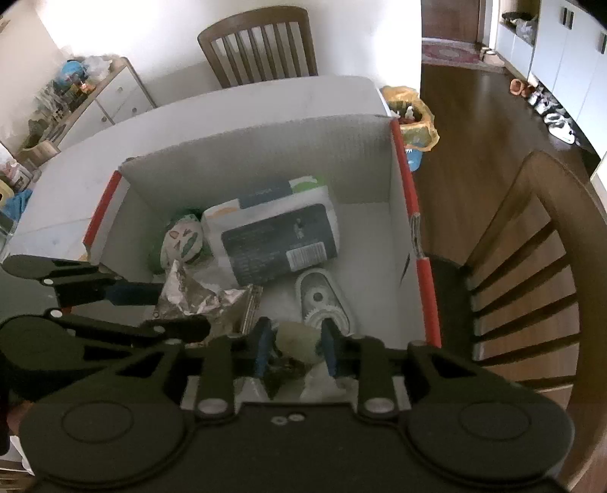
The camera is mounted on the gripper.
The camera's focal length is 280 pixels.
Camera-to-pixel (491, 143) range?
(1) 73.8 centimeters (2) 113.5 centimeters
(2)
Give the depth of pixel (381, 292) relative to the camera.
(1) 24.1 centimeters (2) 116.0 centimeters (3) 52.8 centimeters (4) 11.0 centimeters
(1)
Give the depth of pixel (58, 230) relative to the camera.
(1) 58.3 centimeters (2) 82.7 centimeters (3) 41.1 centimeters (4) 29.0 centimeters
(3)
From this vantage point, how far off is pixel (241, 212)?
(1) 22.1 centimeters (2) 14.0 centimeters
(1)
